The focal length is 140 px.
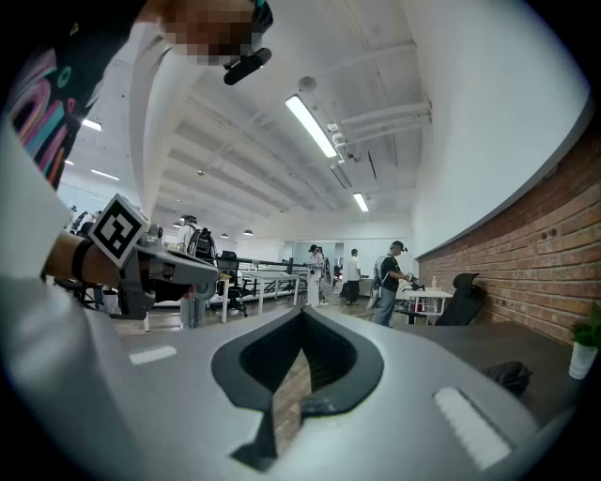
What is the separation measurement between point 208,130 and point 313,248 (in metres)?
3.50

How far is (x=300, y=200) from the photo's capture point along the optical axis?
4.94 m

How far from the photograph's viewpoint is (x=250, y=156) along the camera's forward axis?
300.3cm

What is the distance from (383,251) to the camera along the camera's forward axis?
4.07m

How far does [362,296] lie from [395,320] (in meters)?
1.68

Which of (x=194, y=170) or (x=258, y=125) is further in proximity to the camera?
(x=194, y=170)

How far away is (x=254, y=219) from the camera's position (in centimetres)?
566.4

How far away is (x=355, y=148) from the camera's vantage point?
2.12 m

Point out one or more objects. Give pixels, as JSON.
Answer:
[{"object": "plant", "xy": [587, 343]}]

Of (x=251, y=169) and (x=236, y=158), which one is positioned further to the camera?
(x=251, y=169)

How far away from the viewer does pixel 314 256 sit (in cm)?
343.7

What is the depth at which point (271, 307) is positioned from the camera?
2815 millimetres

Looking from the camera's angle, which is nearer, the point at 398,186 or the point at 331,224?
the point at 398,186

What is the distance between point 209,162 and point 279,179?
1.94m

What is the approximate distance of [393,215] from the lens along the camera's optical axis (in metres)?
4.12

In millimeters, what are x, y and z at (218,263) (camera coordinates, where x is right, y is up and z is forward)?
(-1598, -486, 2420)

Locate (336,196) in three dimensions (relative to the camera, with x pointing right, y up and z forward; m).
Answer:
(1.136, 1.384, 4.605)

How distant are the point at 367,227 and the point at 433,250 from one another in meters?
2.66
